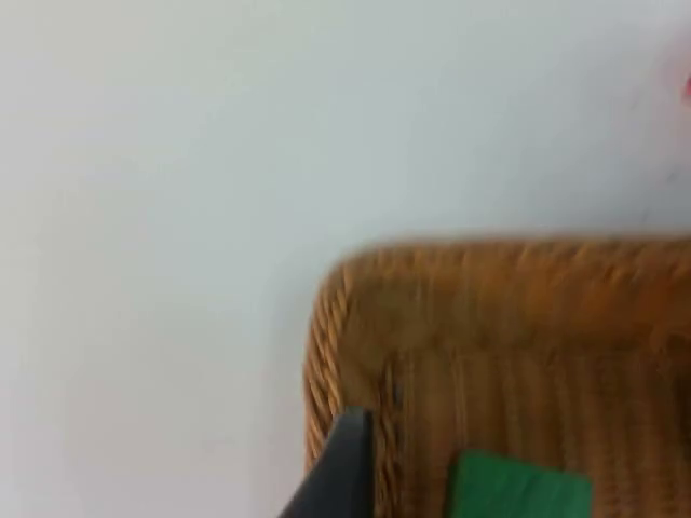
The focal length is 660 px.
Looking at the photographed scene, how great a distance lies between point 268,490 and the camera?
0.313 m

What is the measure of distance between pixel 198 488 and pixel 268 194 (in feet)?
0.502

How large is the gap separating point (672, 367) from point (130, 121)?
310 mm

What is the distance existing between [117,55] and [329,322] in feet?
0.739

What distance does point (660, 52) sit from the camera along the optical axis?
1.225ft

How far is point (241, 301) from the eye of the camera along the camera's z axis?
342 mm

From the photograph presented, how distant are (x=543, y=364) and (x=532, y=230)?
0.072 m

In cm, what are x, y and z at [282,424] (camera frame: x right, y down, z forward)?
(-3.3, 7.5, 32.2)

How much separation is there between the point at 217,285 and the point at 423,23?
192 mm

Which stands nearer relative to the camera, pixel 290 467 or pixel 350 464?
pixel 350 464

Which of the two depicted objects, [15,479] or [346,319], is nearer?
[346,319]

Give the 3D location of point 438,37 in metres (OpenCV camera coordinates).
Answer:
(0.051, -0.134, 0.382)

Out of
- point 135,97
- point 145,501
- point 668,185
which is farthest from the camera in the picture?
point 135,97

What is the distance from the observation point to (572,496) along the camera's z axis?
0.252 m

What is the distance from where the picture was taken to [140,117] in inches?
14.77

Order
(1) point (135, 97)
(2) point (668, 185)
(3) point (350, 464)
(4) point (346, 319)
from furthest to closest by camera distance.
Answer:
1. (1) point (135, 97)
2. (2) point (668, 185)
3. (4) point (346, 319)
4. (3) point (350, 464)

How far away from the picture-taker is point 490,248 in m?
0.277

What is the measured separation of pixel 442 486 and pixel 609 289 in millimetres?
115

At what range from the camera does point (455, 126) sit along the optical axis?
366mm

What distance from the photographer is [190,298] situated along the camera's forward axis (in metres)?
0.343

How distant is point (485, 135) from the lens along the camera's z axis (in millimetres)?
364

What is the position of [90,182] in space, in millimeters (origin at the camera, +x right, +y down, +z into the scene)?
(-142, -48, 365)

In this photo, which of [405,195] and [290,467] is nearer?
[290,467]
